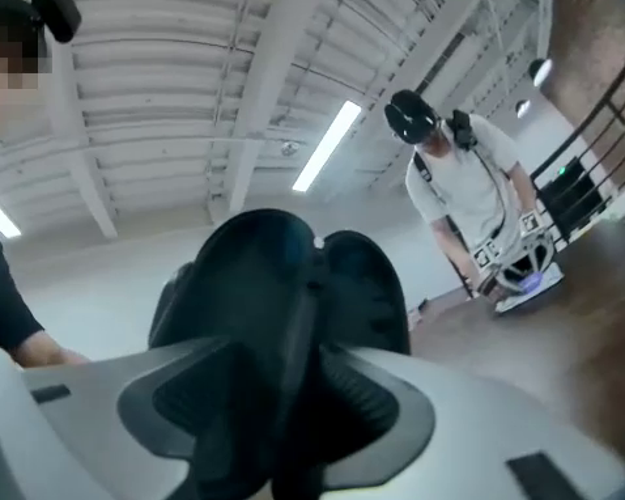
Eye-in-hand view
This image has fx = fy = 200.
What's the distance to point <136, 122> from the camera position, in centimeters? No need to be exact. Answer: That's 113 centimeters.
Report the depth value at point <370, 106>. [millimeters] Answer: It's roughly 2546 millimeters from the lens.
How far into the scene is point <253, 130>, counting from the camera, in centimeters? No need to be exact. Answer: Its depth is about 160 centimeters.
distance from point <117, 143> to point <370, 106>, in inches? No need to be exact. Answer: About 128 inches apart.
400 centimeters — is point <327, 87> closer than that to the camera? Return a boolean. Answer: True
